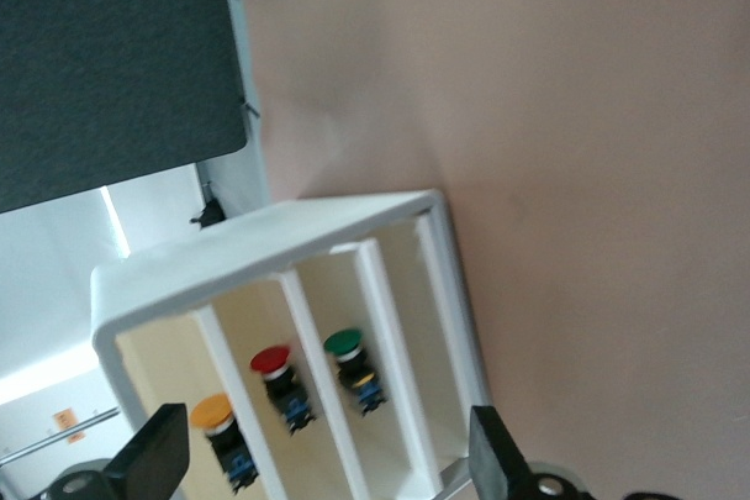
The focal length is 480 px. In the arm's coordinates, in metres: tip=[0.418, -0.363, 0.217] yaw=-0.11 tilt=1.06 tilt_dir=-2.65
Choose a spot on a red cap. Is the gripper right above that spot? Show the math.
Red cap: at (269, 359)
Spot straight below the gripper: (670, 228)
Offset right in the image ≈ -0.213 m
Offset up in the image ≈ -0.187 m
Image right, in the arm's axes = (cos(yaw), sin(yaw)) = (cos(-0.11), sin(-0.11)) = (0.994, -0.110)
Image up, in the arm's axes = (-sin(yaw), cos(yaw)) = (0.110, 0.994)
Move = offset right * image right + offset up * image up = -0.213 * (0.994, -0.110) + (-0.187) * (0.110, 0.994) = (-0.232, -0.162) m
Target = tip + move = (0.418, -0.363) + (-0.232, -0.162) = (0.186, -0.525) m
Length of the move = sqrt((-0.232)^2 + (-0.162)^2) = 0.283 m
Lined up (within 0.02 m)? 0.283 >= 0.02, so no
